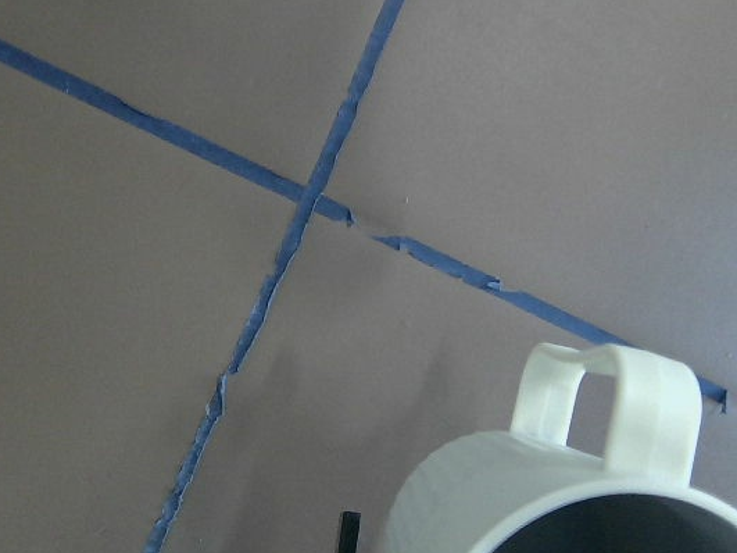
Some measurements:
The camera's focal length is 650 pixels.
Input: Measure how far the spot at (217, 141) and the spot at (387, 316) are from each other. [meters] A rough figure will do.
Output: It's about 0.13 m.
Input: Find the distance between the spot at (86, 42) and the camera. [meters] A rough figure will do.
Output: Roughly 0.32 m.
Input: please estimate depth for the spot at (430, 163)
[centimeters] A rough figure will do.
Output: 37 cm, roughly.
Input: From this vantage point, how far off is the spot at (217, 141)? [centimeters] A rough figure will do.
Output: Its depth is about 34 cm.
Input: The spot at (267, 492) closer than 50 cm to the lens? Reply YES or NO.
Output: YES
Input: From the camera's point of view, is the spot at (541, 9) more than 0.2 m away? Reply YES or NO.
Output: YES
